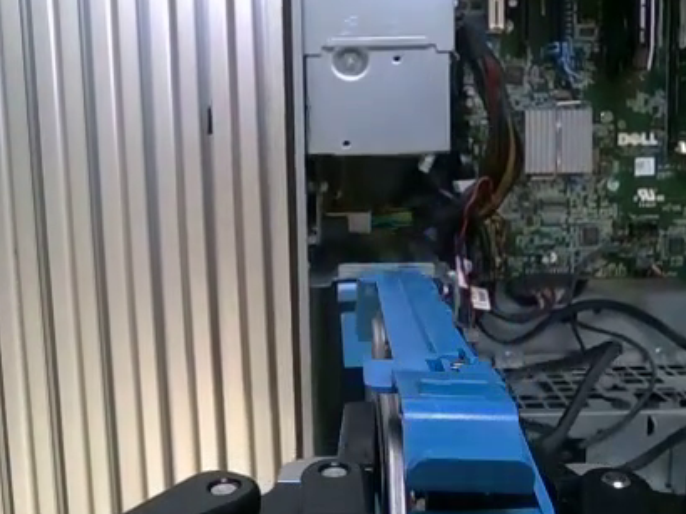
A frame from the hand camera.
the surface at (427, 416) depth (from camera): 104 millimetres
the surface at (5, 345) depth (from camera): 480 millimetres
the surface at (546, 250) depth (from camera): 433 millimetres
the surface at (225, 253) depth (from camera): 469 millimetres
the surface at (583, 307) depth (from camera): 439 millimetres
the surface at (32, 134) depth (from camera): 465 millimetres
